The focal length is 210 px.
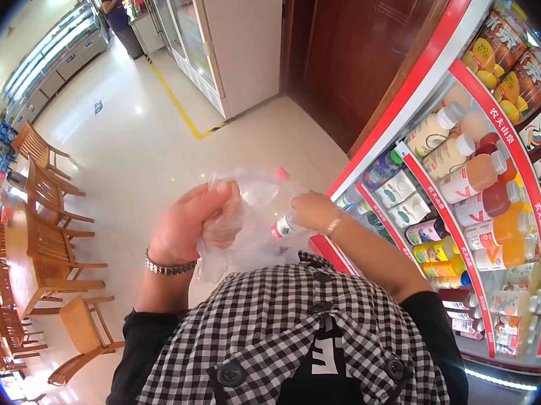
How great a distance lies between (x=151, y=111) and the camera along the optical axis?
1839 mm

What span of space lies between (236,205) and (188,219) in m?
0.055

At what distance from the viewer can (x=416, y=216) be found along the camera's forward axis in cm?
48.1

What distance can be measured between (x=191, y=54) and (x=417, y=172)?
1.734m

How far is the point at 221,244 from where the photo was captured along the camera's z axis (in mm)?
233

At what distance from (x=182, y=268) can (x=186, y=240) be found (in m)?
0.054

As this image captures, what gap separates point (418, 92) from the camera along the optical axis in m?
0.256

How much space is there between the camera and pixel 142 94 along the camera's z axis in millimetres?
1961

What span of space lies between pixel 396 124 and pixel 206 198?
1.261 ft

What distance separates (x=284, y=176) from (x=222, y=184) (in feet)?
0.777

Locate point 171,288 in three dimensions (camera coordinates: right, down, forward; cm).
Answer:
(-13.0, 11.3, 23.7)

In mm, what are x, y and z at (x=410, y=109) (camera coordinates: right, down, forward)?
(257, -174, 295)

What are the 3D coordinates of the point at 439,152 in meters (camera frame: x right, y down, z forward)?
(0.334, -0.102, 0.307)

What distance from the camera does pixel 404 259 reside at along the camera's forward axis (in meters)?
0.300

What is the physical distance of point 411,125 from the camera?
0.400m

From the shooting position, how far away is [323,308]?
18.6 cm

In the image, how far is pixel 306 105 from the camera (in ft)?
5.395
